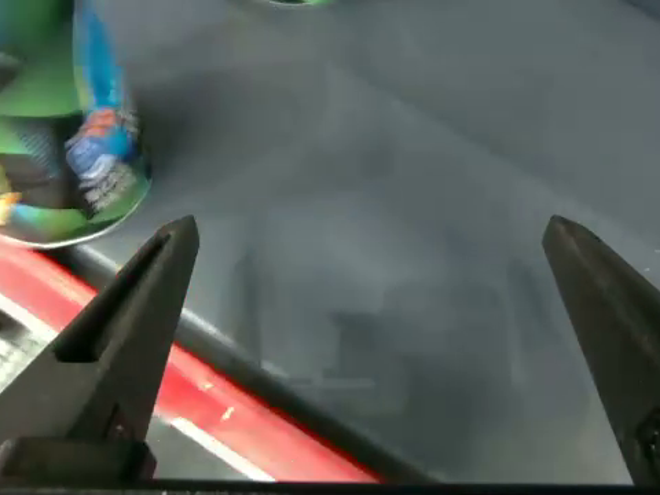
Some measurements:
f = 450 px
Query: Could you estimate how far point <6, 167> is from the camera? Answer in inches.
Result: Roughly 4.6 in
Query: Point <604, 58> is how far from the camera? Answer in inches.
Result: Roughly 10.0 in
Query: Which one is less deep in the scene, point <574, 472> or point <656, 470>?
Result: Point <656, 470>
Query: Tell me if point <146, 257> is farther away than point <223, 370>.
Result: No
